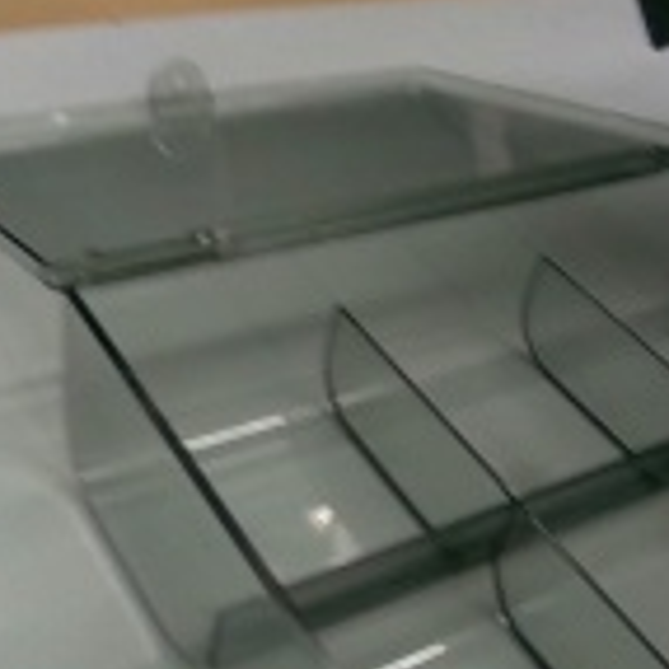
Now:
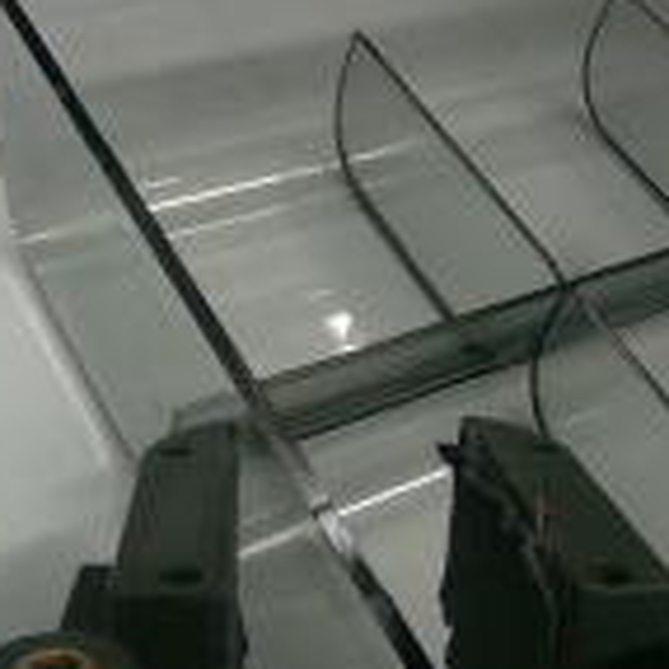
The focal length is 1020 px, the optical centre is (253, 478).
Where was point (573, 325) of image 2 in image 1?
[524, 531]
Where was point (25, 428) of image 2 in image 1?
[88, 628]
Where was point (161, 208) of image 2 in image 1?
[194, 450]
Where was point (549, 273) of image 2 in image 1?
[501, 492]
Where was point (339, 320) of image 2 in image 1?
[338, 531]
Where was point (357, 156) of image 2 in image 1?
[344, 398]
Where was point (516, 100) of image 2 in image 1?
[470, 344]
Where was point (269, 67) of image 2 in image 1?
[271, 334]
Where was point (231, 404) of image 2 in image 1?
[262, 606]
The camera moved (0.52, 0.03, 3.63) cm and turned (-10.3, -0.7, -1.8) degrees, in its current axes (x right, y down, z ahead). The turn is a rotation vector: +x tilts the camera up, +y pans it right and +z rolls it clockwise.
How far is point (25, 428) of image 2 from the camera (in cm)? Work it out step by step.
Match in image 1: (88, 628)
Lens distortion: small
With the camera's turn undone = (88, 628) rotated by (10.3, 0.7, 1.8) degrees = (101, 438)
Parallax in x = 101 - 25 = 76 px
Pixels from centre = 101 - 253 = -152 px
Depth = (focal length * move right - pixels from centre * move ahead) / parallax = (1020 * 0.52 - (-152) * 3.63) / 76 = (530.4 - (-551.76)) / 76 = 1082.16 / 76 = 14.2 cm
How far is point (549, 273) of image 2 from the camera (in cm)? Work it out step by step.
Match in image 1: (501, 492)
Lens distortion: small
With the camera's turn undone = (501, 492) rotated by (10.3, 0.7, 1.8) degrees = (520, 315)
Parallax in y = 315 - 273 = 42 px
Pixels from centre = 315 - 478 = -163 px
Depth = (focal length * move down - pixels from centre * move ahead) / parallax = (1020 * 0.03 - (-163) * 3.63) / 42 = (30.6 - (-591.69)) / 42 = 622.29 / 42 = 14.8 cm
